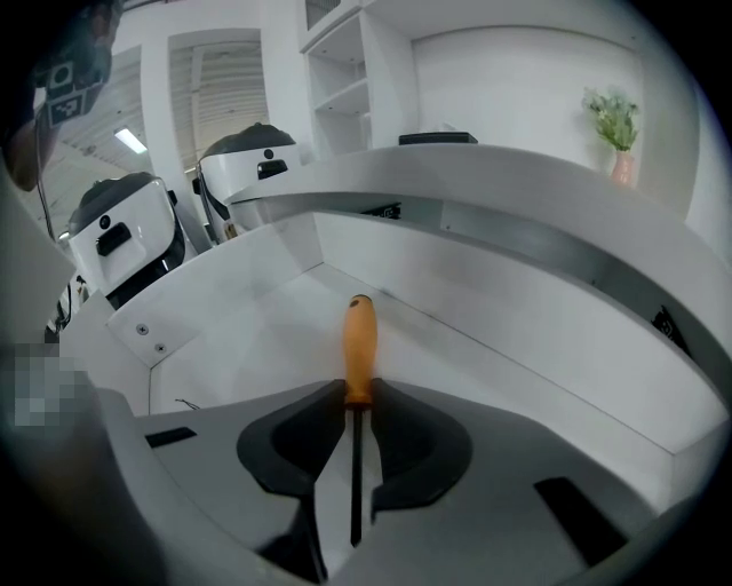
A string stretched from the screwdriver at column 360, row 345 to the open white drawer at column 253, row 333 would measure 4.5 inches.
The distance between the lens and the open white drawer at column 253, row 333 is 6.2 inches.
Relative to the camera, the screwdriver at column 360, row 345 sits at a depth of 5.0 inches.
The actual distance between the spot at pixel column 469, row 260 and the spot at pixel column 328, row 237 is close to 6.7 inches.
Between the spot at pixel column 285, row 334 and the spot at pixel column 222, row 165, the one that comes first in depth is the spot at pixel column 285, row 334.
